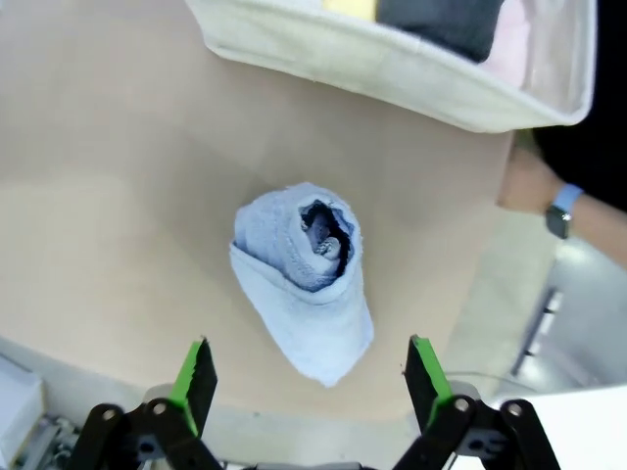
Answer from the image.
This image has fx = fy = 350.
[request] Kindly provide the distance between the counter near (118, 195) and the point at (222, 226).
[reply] 0.108 m
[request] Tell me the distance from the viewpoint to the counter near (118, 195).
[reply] 0.300 m
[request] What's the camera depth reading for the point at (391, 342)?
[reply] 0.371 m
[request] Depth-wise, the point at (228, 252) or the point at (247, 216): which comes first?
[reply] The point at (247, 216)
